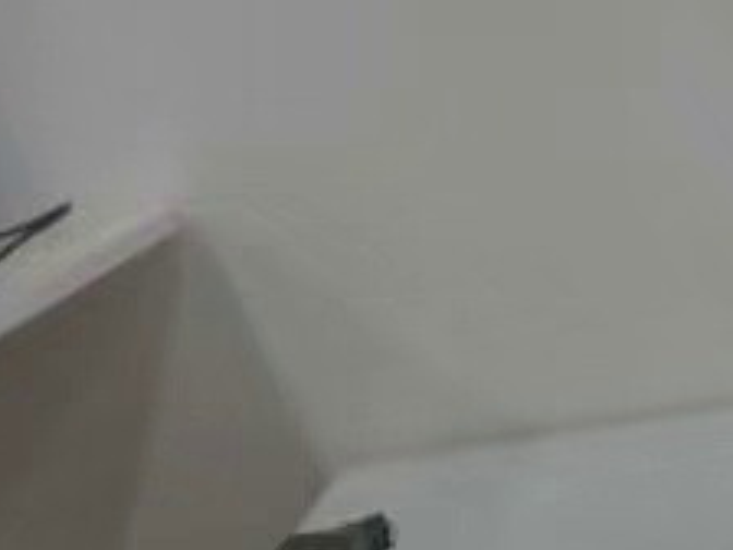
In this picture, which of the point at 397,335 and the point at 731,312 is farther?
the point at 397,335

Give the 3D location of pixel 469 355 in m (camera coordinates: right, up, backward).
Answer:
(0.072, -0.055, -0.740)

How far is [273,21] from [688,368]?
1.166ft

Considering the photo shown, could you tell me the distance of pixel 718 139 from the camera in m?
0.645

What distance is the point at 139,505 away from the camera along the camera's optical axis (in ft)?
2.846

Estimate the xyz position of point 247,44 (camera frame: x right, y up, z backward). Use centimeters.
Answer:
(-7.6, 15.2, -73.8)

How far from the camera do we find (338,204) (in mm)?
745

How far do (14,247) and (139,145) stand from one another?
0.106 meters

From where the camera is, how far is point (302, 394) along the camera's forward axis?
0.794m

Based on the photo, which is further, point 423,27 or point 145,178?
point 145,178

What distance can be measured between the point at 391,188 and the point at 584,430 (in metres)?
0.207

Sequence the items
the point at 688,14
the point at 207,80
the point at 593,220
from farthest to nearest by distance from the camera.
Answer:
the point at 207,80 → the point at 593,220 → the point at 688,14

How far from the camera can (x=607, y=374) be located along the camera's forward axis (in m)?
0.708

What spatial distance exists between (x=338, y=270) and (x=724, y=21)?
0.307 m

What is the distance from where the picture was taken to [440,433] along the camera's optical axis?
2.493 ft

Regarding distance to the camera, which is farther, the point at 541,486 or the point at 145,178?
the point at 145,178

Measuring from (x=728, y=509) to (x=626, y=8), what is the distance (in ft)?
1.001

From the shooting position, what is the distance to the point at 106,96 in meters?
0.783

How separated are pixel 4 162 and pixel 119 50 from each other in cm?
12.6

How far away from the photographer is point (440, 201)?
0.719 m

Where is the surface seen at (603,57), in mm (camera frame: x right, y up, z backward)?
(148, 136, -658)

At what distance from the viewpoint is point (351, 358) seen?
2.533ft

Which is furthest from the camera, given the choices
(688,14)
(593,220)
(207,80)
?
(207,80)
